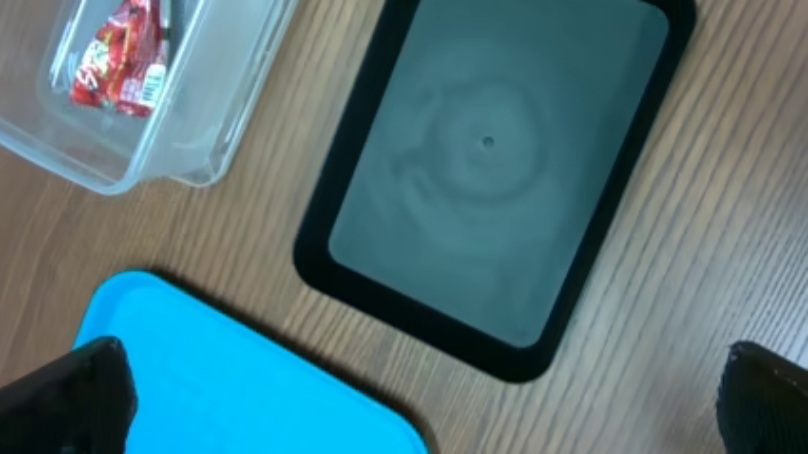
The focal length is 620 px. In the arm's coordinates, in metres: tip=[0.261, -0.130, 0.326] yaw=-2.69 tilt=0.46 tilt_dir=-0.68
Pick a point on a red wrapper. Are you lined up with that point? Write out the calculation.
Red wrapper: pixel (120, 71)
Spot straight below the gripper: (527, 192)
Gap right in the picture: about -0.297 m
Gap up in the picture: about 0.085 m
Picture right, in the arm's axes = (cos(yaw), sin(yaw)) = (cos(-2.69), sin(-2.69)) = (-0.900, -0.436)
Picture up, in the arm's axes = (-sin(yaw), cos(yaw)) = (0.436, -0.900)
Move = gap right * picture right + gap up * picture up = -0.297 * (-0.900, -0.436) + 0.085 * (0.436, -0.900) = (0.304, 0.053) m
Target = tip + move = (0.261, -0.130) + (0.304, 0.053) = (0.565, -0.077) m
Length of the move = sqrt(0.304^2 + 0.053^2) = 0.309 m
Lined up (within 0.02 m)? 0.309 >= 0.02, so no
